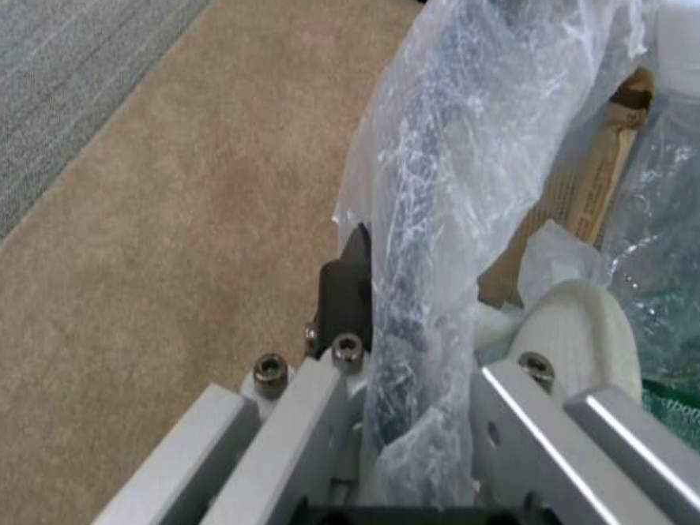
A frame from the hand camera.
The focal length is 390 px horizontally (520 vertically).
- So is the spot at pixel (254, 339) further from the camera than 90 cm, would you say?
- no
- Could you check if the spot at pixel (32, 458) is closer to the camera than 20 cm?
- no
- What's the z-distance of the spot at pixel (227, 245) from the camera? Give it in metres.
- I'd say 0.487 m.
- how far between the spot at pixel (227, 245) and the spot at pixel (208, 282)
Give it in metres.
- Straight line: 0.046 m.
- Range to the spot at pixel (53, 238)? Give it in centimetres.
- Roughly 44.9 cm.
